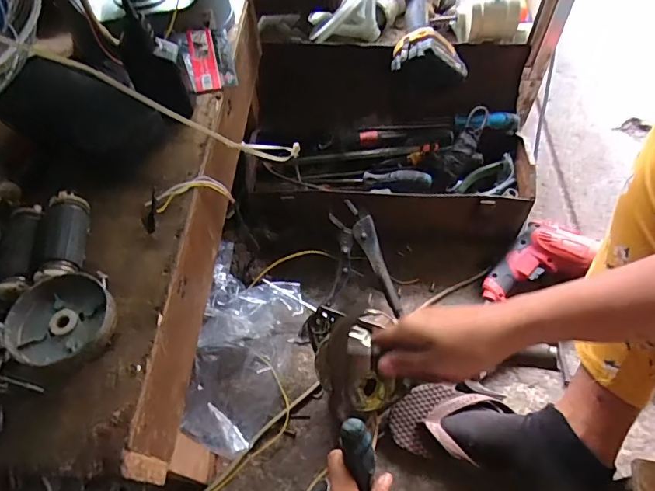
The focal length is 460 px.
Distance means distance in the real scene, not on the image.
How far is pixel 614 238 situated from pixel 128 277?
1.611 ft

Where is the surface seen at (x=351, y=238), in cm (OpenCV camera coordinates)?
(3.8, -1.0, 73.9)

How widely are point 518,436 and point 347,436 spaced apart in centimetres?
23.8

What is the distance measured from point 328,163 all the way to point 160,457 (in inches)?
21.13

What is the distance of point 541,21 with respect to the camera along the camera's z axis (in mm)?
732

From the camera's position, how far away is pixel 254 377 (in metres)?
0.70

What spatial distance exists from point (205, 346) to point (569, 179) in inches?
28.86

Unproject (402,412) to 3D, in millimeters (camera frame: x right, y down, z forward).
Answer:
(102, 228, 635)

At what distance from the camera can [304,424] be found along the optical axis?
2.176 ft

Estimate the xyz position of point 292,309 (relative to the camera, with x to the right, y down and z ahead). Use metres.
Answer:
(-0.052, 0.094, 0.683)

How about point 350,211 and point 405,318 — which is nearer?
point 405,318

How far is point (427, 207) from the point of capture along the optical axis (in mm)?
743

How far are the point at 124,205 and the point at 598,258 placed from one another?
518mm

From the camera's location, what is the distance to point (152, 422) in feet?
1.27

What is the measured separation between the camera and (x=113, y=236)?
45.6cm

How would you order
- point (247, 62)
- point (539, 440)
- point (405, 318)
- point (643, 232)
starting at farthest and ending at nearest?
point (247, 62) → point (539, 440) → point (643, 232) → point (405, 318)

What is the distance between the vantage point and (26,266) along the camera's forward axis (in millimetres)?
400

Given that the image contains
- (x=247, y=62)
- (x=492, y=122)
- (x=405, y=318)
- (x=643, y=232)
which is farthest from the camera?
(x=492, y=122)

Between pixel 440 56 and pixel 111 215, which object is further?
pixel 440 56

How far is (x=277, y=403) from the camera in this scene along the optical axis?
683 mm

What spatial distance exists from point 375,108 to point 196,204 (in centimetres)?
46.1

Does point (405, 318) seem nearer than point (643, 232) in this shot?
Yes

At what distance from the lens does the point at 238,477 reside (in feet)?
2.07
